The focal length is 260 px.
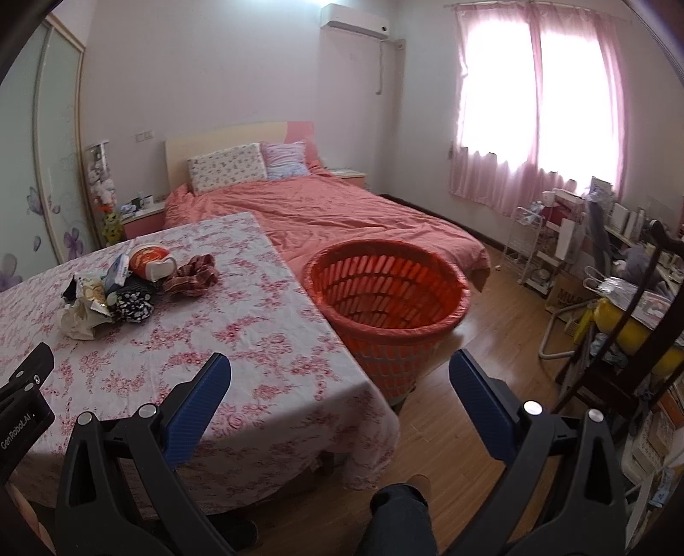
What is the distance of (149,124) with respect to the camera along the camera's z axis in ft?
5.145

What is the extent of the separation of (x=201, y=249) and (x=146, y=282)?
176 mm

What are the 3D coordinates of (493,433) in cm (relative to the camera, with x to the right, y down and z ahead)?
(5.1, 5.2, 6.6)

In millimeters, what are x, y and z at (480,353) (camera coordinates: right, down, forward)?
(718, 384, 1187)

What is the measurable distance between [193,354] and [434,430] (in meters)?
0.940

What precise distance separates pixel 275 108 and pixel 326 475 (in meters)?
2.813

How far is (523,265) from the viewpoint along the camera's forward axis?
185.7 cm

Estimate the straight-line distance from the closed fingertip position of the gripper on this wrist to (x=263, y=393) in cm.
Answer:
14.2

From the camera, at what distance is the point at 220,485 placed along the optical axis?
22.8cm

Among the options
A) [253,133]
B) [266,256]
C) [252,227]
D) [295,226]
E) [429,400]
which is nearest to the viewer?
[266,256]

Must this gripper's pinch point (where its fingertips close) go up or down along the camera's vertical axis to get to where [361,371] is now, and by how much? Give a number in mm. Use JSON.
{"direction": "down", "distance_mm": 57}

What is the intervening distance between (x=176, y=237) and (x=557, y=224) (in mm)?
2130

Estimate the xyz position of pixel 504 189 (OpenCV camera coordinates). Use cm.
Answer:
(148.1, -81.3, 197.1)

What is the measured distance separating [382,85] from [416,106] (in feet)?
1.692

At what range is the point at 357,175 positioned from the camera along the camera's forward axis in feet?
8.582

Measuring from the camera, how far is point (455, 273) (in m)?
0.438

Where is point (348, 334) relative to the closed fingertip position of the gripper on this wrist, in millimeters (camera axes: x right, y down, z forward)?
(8, 34, 200)

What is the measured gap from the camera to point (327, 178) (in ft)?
7.387

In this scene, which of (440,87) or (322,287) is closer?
(322,287)

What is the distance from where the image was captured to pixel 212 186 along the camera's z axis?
1.914 m

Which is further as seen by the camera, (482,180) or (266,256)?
(482,180)

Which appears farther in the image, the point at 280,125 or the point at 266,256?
the point at 280,125

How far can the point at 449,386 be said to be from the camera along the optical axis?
103.1 centimetres

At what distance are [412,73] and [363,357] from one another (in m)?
3.367

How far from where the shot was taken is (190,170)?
1824mm

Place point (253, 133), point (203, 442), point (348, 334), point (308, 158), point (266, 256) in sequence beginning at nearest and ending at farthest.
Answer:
point (203, 442) < point (348, 334) < point (266, 256) < point (253, 133) < point (308, 158)

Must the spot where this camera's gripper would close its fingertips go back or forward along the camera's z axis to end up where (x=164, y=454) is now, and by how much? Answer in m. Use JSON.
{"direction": "back", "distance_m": 0.078}
